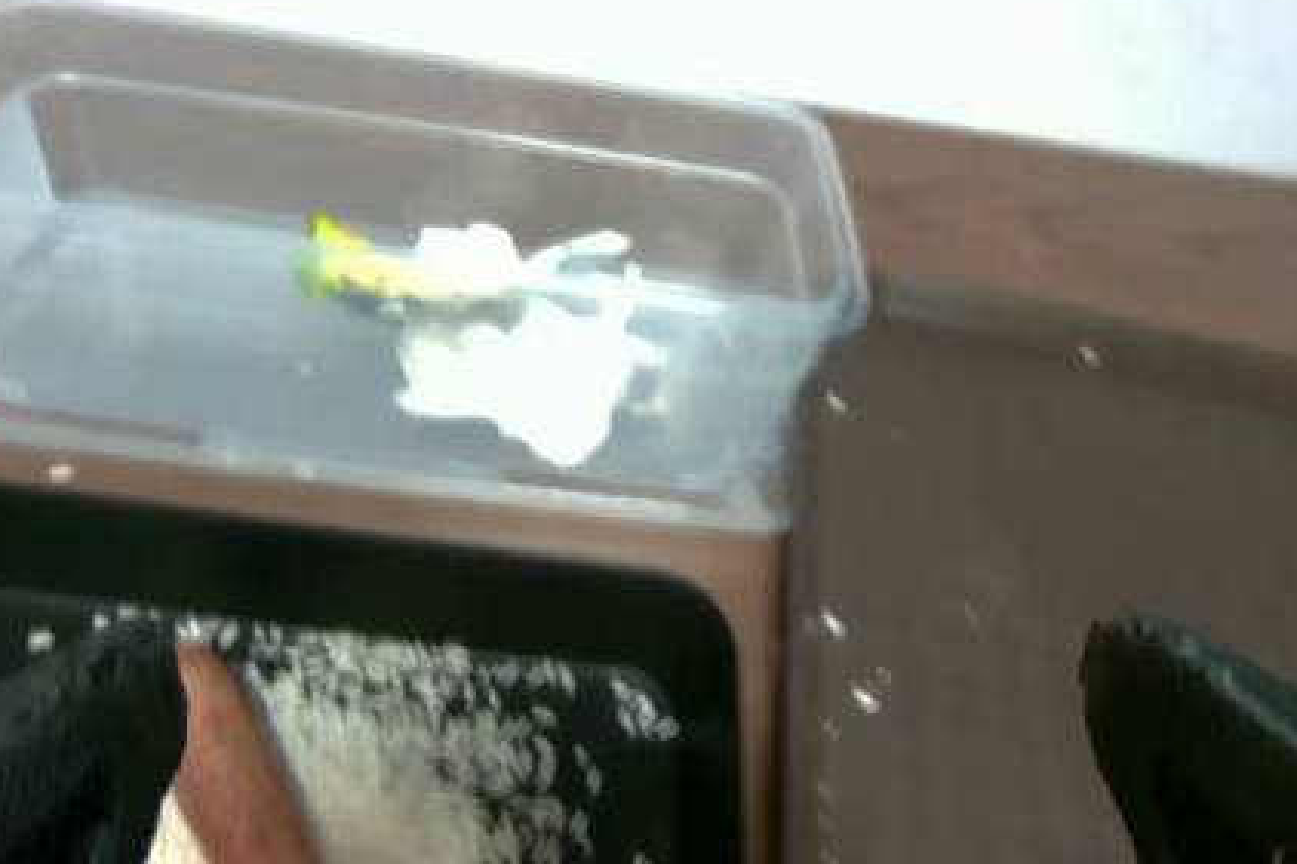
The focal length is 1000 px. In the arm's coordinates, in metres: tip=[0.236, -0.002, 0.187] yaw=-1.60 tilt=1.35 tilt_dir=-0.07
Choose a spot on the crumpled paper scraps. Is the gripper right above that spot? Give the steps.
Crumpled paper scraps: pixel (514, 373)
Spot straight below the gripper: below the picture
Offset right in the picture ≈ -0.014 m
Offset up in the picture ≈ 0.194 m
Picture right, in the arm's axes = (cos(yaw), sin(yaw)) = (cos(-1.60), sin(-1.60)) = (-0.029, -1.000)
Picture up, in the arm's axes = (-sin(yaw), cos(yaw)) = (1.000, -0.029)
Move = offset right × picture right + offset up × picture up = -0.014 × (-0.029, -1.000) + 0.194 × (1.000, -0.029) = (0.194, 0.008) m
New position = tip + move = (0.236, -0.002) + (0.194, 0.008) = (0.430, 0.006) m
Distance to move = √(0.194² + 0.008²) = 0.194 m
Lined up (within 0.02 m)? 0.194 ≥ 0.02, so no
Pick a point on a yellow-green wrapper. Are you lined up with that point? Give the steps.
Yellow-green wrapper: pixel (351, 259)
Spot straight below the gripper: below the picture
Offset right in the picture ≈ -0.065 m
Offset up in the picture ≈ 0.186 m
Picture right, in the arm's axes = (cos(yaw), sin(yaw)) = (cos(-1.60), sin(-1.60)) = (-0.029, -1.000)
Picture up, in the arm's axes = (-sin(yaw), cos(yaw)) = (1.000, -0.029)
Move = offset right × picture right + offset up × picture up = -0.065 × (-0.029, -1.000) + 0.186 × (1.000, -0.029) = (0.188, 0.060) m
New position = tip + move = (0.236, -0.002) + (0.188, 0.060) = (0.424, 0.058) m
Distance to move = √(0.188² + 0.060²) = 0.197 m
Lined up (within 0.02 m)? 0.197 ≥ 0.02, so no
